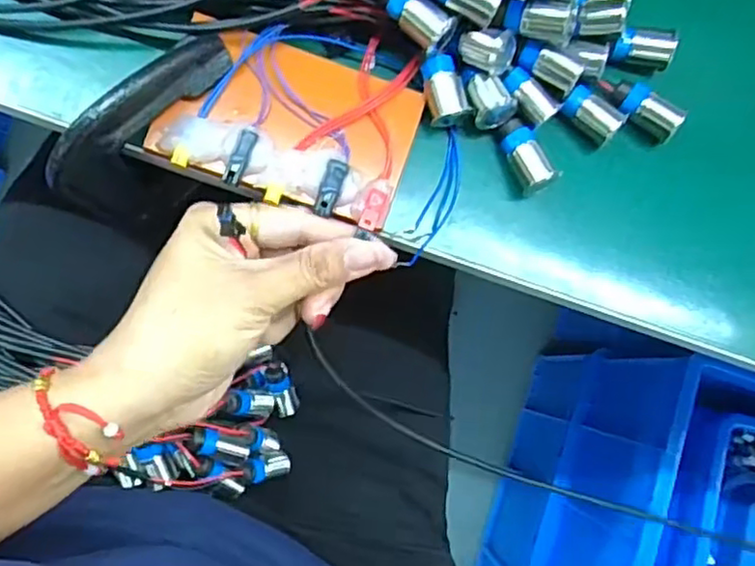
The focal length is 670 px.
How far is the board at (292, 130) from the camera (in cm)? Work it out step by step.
Edges: (154, 119), (397, 187)
Real size ≈ 11.8 cm
Apparent size = √((397 - 154)² + (187 - 119)²) = 252 px
Distance = focal length · real size / apparent size = 670 · 11.8 / 252 = 31.4 cm
